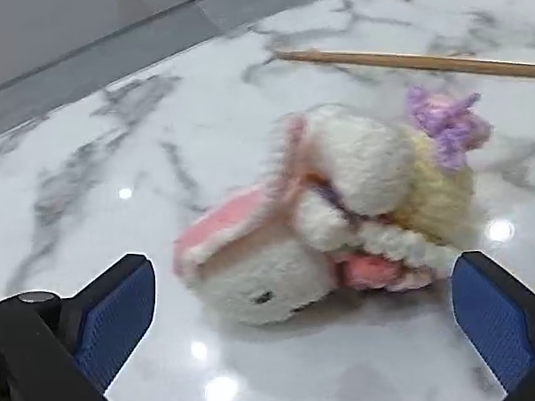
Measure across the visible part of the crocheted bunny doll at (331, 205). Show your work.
True size ≈ 11.3 cm
Opposite edges: (176, 243), (470, 173)
Size in the image = √((470 − 176)² + (243 − 173)²) = 302 px
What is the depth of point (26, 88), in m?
1.226
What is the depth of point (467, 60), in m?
0.375
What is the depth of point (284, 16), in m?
0.455
